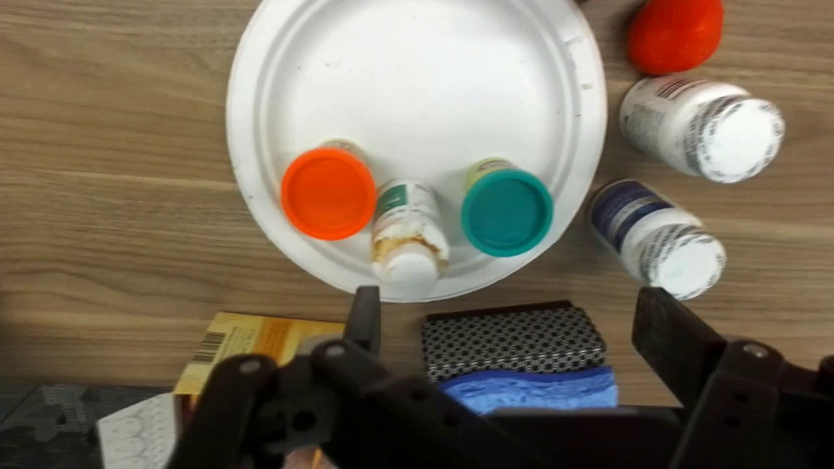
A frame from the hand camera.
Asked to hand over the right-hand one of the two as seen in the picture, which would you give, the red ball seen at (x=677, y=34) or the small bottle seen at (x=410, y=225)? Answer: The red ball
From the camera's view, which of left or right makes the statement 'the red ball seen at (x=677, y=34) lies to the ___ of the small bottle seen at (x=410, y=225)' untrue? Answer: Left
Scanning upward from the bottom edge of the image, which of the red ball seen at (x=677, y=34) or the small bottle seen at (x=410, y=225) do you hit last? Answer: The red ball
